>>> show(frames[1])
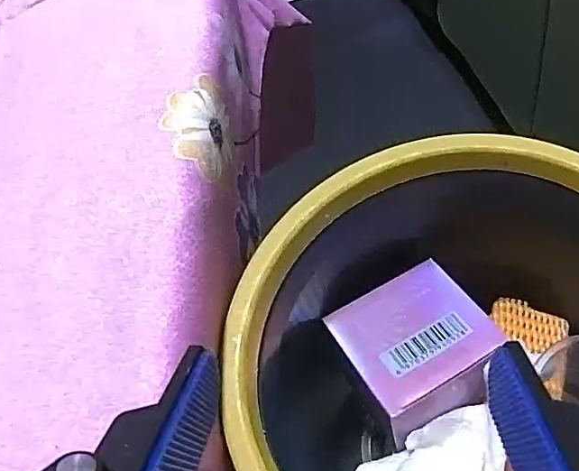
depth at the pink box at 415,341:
28.9 centimeters
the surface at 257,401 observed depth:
23.6 centimeters
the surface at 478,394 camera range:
28.6 centimeters
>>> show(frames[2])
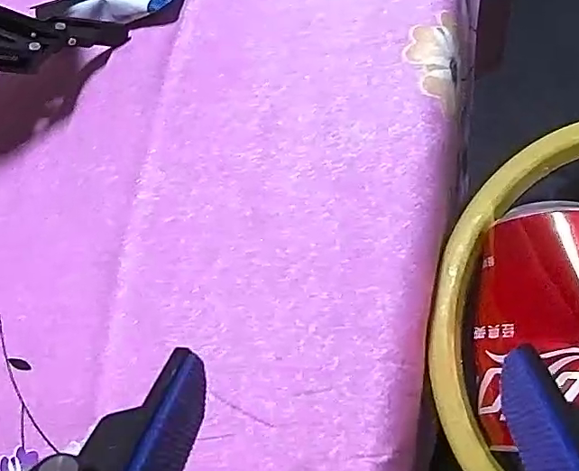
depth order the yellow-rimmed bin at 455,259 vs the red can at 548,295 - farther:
the yellow-rimmed bin
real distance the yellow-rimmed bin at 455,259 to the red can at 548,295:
5.2 centimeters
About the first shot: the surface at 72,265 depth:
23.1 centimeters
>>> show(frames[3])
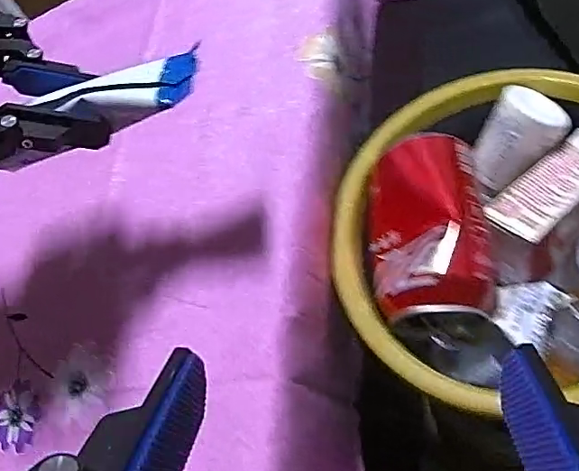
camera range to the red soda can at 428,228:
28.7 centimeters
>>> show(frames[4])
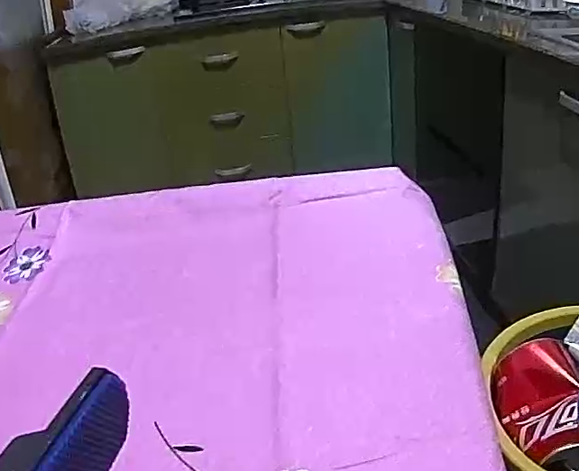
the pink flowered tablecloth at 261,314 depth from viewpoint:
46.6 centimeters
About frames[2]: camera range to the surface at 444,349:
24.0 centimeters
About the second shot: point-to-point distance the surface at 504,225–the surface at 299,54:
13.8 centimeters
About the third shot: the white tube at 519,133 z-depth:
31.7 centimeters
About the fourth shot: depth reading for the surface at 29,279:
55.4 centimeters
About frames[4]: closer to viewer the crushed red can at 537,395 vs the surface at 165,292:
the crushed red can at 537,395
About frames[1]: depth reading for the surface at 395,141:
111.4 centimeters
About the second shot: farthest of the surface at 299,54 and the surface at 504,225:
the surface at 299,54
